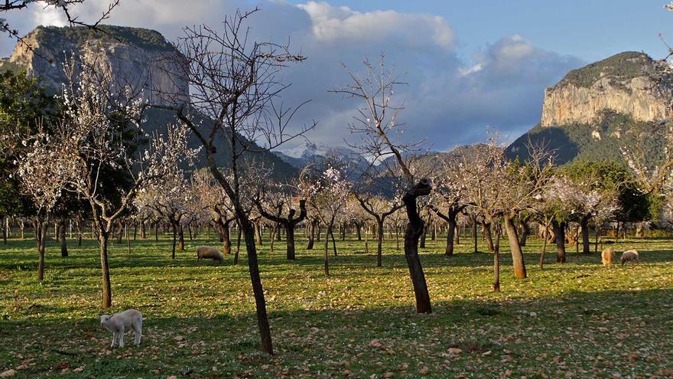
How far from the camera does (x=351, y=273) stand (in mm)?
32594

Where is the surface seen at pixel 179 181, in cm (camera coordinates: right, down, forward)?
(-1593, -78, 4672)

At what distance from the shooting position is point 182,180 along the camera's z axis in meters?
54.2

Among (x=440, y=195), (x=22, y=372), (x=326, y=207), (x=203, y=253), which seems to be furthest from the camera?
(x=326, y=207)

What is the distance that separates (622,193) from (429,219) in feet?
85.7

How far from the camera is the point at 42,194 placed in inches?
1163

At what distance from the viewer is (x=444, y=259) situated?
1795 inches

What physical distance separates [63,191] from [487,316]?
2887 cm

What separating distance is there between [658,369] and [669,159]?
1092 centimetres

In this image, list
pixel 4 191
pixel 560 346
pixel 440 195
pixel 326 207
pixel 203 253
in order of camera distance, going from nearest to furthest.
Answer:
pixel 560 346
pixel 4 191
pixel 203 253
pixel 440 195
pixel 326 207

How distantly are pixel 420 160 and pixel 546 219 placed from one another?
50.0ft

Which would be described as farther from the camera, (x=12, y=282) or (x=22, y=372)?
(x=12, y=282)

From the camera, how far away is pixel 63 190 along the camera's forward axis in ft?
103

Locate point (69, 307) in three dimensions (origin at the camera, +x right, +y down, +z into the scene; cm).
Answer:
(-1127, 497, 1944)

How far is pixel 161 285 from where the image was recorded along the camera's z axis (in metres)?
26.2

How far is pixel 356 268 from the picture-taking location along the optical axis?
36.3 m

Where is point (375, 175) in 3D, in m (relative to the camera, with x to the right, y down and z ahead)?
(2.28, -0.80, 26.67)

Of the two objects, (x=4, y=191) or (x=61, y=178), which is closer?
(x=61, y=178)

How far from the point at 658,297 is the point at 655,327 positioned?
7.40 metres

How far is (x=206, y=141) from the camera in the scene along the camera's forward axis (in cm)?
1260

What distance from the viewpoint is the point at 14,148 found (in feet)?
92.5

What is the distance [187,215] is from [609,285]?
62.2 m
